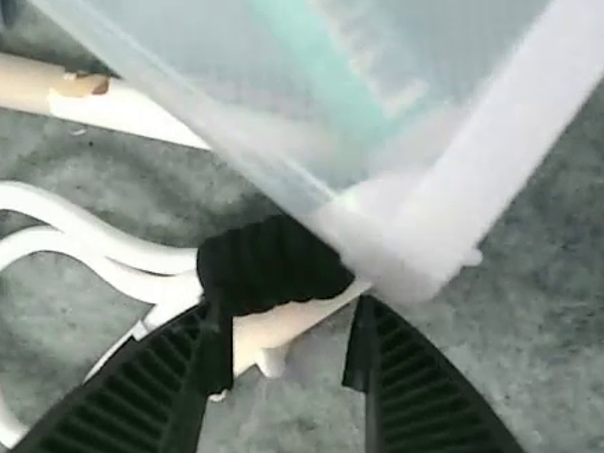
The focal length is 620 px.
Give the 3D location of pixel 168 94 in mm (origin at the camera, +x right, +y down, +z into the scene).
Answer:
(-29, -28, 132)

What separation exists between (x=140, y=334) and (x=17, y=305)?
3.1 centimetres

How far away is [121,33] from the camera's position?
0.427 feet

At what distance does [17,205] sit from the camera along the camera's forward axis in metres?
0.137

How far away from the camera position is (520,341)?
0.138 metres

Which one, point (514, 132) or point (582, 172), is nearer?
point (514, 132)

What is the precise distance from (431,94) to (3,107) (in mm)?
91

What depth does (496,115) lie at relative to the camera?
0.266 ft

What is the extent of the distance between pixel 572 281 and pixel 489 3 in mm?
60

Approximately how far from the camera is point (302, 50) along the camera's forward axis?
12.7 cm

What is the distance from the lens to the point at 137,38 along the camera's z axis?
0.426 ft

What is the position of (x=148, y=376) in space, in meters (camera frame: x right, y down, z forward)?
(-0.025, 0.025, 0.104)

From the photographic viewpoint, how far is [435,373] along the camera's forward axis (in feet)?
0.352

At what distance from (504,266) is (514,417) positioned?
0.115 feet

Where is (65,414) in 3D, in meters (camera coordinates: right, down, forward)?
(-0.035, 0.028, 0.093)

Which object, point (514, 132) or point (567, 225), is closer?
point (514, 132)

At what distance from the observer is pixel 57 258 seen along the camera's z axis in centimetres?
14.4

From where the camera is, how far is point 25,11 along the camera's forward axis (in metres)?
0.132

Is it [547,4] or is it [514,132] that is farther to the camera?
[547,4]

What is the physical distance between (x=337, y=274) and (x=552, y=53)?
64 mm
